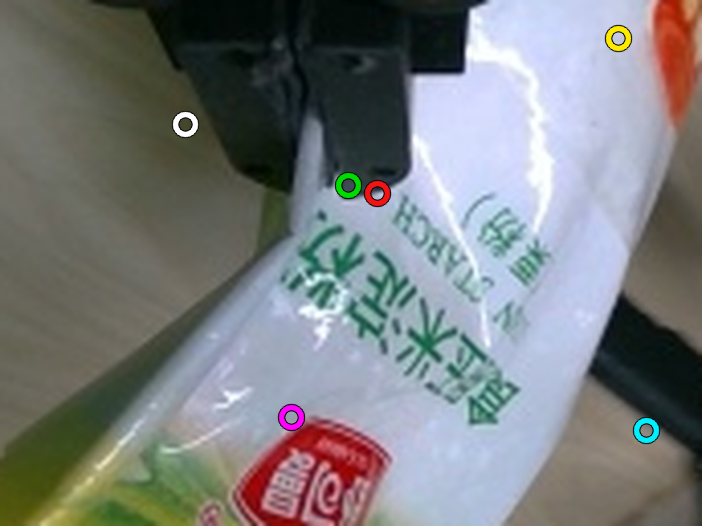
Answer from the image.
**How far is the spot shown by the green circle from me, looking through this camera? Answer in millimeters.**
It's about 98 mm away.

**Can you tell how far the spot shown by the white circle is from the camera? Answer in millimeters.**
About 207 mm from the camera.

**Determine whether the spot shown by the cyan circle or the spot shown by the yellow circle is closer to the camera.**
It looks like the spot shown by the yellow circle is nearer.

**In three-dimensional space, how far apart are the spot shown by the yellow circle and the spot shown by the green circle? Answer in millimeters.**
About 53 mm.

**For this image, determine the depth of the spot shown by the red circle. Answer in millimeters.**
Looks like 104 mm.

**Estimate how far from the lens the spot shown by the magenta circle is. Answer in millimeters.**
Maybe 104 mm.

